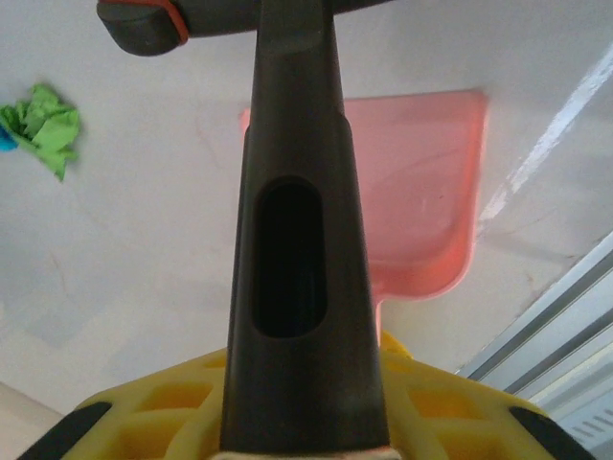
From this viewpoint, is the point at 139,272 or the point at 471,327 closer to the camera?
the point at 471,327

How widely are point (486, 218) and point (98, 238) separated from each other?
13.76 inches

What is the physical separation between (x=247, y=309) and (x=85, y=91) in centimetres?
29.3

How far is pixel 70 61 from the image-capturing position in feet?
0.886

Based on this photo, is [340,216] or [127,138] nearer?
[340,216]

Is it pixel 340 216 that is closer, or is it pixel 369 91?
pixel 340 216

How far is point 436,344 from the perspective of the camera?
12.15 inches

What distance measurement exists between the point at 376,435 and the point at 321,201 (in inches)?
1.48

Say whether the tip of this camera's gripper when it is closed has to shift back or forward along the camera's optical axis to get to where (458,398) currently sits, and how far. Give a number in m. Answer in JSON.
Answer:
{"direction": "back", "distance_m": 0.023}

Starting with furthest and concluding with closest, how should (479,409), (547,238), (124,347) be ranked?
1. (124,347)
2. (547,238)
3. (479,409)

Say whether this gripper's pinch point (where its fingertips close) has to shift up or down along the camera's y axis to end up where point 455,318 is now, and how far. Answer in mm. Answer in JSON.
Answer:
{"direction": "down", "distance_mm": 34}

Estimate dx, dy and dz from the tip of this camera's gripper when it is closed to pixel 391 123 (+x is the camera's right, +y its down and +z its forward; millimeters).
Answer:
(50, -97, 128)

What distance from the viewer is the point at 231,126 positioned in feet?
0.845

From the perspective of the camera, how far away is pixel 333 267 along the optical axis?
63 mm

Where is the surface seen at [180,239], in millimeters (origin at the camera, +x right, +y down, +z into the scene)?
(-111, 8, 336)

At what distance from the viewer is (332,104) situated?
77mm

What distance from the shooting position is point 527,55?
0.183 meters

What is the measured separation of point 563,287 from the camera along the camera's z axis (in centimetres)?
24.5

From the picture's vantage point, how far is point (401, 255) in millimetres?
270

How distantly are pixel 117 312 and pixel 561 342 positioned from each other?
44.2 cm

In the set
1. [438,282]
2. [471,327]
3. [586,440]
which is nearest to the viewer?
[438,282]

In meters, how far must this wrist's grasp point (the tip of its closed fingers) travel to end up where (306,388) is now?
0.043

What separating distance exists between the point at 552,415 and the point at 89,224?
450mm

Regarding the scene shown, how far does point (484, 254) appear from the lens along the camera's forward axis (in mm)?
250

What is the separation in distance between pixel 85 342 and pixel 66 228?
21.1 cm

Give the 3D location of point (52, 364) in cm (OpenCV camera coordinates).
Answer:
(-40.2, 21.4, 59.4)

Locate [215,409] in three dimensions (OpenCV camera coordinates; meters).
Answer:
(-0.015, 0.030, 0.063)
